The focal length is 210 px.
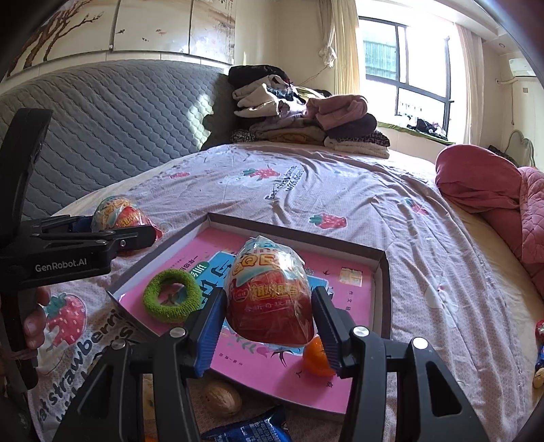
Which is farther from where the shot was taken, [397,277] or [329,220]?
[329,220]

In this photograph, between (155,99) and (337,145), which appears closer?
(155,99)

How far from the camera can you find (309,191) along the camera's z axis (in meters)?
0.494

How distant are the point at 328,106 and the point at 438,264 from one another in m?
1.043

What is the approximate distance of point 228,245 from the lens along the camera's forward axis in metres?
0.323

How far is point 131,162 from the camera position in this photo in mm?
679

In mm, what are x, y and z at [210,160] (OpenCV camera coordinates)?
(-224, -291, 727)

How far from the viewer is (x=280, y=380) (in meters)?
0.150

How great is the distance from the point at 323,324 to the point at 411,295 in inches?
8.54

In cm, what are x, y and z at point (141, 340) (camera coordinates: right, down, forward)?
(-13.8, 11.0, 17.3)

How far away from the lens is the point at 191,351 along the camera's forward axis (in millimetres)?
70

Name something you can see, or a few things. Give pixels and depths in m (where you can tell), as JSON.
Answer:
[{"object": "red plastic-wrapped toy egg", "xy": [268, 292], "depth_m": 0.106}, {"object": "strawberry-print bedspread", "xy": [340, 190], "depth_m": 0.507}, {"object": "blue snack packet", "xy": [251, 428]}, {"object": "brown walnut", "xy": [221, 401], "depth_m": 0.113}, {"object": "small orange fruit", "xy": [316, 356], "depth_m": 0.147}]

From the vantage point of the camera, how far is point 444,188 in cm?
53.7

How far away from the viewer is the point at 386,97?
2.252 meters

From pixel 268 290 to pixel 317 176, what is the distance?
1.733 feet

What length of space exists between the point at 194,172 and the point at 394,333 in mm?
661

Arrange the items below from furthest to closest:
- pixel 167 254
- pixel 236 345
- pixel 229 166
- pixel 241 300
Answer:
pixel 229 166 > pixel 167 254 > pixel 236 345 > pixel 241 300

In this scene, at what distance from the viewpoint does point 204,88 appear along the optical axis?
956 millimetres
